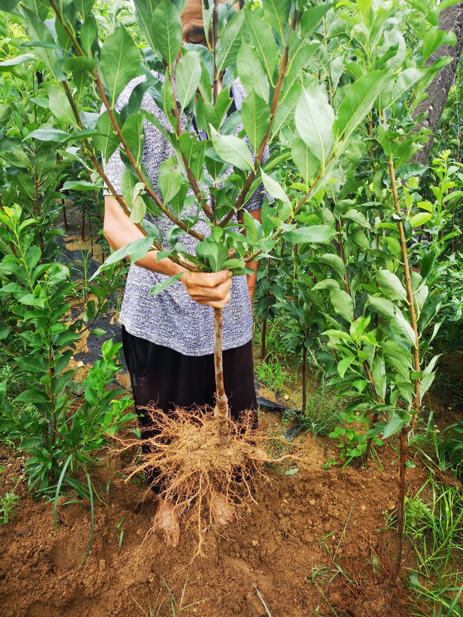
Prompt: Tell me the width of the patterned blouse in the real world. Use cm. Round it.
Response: About 41 cm.

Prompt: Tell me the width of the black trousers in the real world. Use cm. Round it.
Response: About 37 cm.

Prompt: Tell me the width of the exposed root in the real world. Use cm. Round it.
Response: About 41 cm.

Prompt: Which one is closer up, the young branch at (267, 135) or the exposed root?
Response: The young branch.

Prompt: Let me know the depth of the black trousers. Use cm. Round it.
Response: About 145 cm.

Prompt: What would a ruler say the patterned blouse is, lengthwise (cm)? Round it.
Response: About 79 cm.

